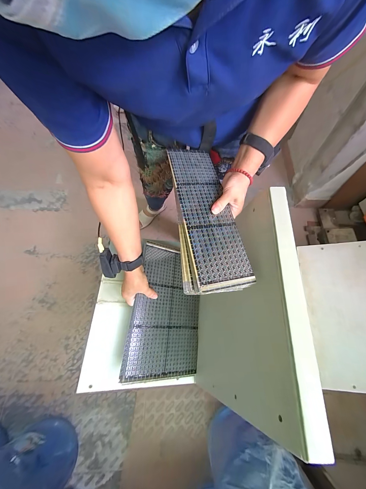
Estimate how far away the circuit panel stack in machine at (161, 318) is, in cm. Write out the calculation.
Edges: (167, 247), (140, 382)
Real size: about 39.9 cm
Size in pixels = sqrt((167 - 140)^2 + (382 - 247)^2) = 138 px
Focal length: about 200 px
Distance from the camera = focal length * real size / size in pixels = 200 * 39.9 / 138 = 57.8 cm
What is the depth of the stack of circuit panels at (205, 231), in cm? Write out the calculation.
Edges: (204, 151), (220, 292)
Real size: about 29.2 cm
Size in pixels = sqrt((220 - 204)^2 + (292 - 151)^2) = 142 px
Distance from the camera = focal length * real size / size in pixels = 200 * 29.2 / 142 = 41.1 cm
